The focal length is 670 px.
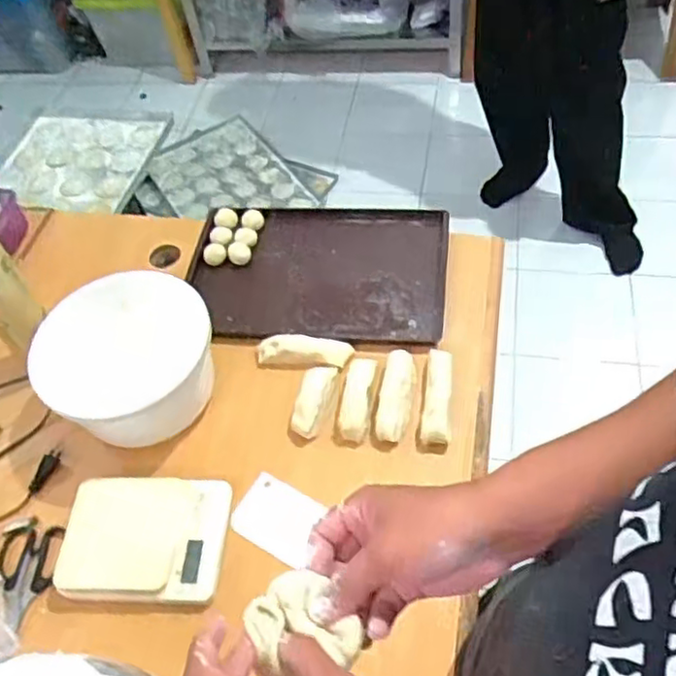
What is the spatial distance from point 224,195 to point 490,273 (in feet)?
4.82

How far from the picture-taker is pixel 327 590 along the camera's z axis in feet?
1.38

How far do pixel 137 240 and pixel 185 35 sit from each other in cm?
184.8

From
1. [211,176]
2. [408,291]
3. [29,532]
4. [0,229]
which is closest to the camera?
[29,532]

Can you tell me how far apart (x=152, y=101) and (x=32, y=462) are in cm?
202.1

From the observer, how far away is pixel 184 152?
2.36 meters

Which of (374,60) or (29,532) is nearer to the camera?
(29,532)

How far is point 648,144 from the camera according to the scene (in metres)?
2.18

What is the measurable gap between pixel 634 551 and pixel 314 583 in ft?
0.68

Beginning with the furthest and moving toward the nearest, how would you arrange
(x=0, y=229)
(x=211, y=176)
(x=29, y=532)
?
(x=211, y=176)
(x=0, y=229)
(x=29, y=532)

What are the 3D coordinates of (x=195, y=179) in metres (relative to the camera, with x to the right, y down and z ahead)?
(-0.482, -0.538, 2.283)

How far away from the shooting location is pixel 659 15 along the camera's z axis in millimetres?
2483

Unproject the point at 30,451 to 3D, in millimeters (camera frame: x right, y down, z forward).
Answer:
(-398, 146, 872)

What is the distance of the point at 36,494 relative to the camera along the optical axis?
0.83 metres

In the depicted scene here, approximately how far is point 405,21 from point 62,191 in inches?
52.41

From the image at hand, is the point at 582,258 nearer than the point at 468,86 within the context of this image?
Yes

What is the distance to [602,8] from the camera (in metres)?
1.61

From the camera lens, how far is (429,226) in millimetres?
993

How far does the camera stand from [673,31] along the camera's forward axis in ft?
8.10

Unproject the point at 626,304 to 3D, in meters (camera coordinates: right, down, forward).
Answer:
(0.779, -0.090, 1.819)

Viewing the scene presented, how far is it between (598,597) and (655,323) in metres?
1.64

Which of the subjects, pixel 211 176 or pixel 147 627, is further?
pixel 211 176

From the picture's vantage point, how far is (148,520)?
0.75 metres
